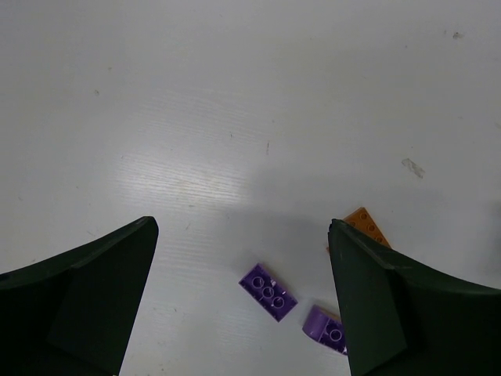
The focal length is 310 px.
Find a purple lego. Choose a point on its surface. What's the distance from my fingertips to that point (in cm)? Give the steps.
Where the fingertips would meet: pixel (237, 225), depth ≈ 14.9 cm
Purple lego: pixel (258, 282), depth ≈ 34.5 cm
Forward = object depth - fingertip depth = 34.5 - 14.9 = 19.6 cm
Right of the fingertips ≈ 1.5 cm
Down from the fingertips ≈ 8.6 cm
Straight-line distance = √(forward² + right² + down²) = √(19.6² + 1.5² + 8.6²) = 21.5 cm
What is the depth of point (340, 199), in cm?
36.4
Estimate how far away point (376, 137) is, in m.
0.364
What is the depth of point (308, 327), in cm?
35.0
